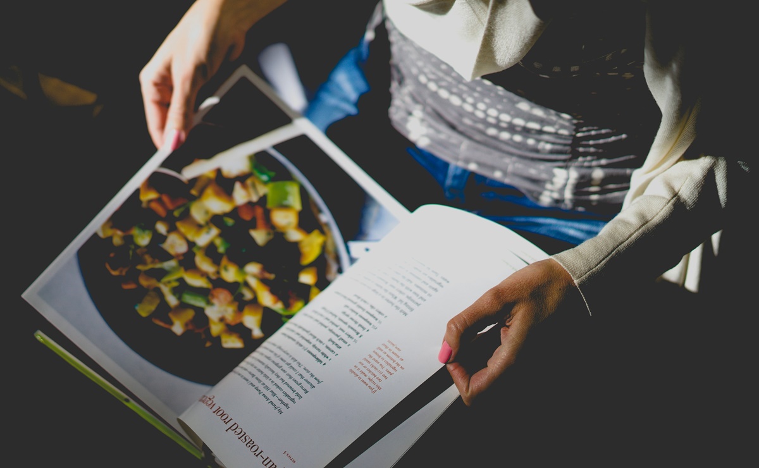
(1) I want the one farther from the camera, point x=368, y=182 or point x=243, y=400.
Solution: Point x=368, y=182.
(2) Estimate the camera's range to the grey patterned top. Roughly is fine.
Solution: 70 cm.
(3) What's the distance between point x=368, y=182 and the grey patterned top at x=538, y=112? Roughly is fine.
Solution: 23 cm.
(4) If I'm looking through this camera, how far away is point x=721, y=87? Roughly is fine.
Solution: 58 cm.
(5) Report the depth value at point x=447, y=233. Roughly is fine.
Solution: 69 cm.
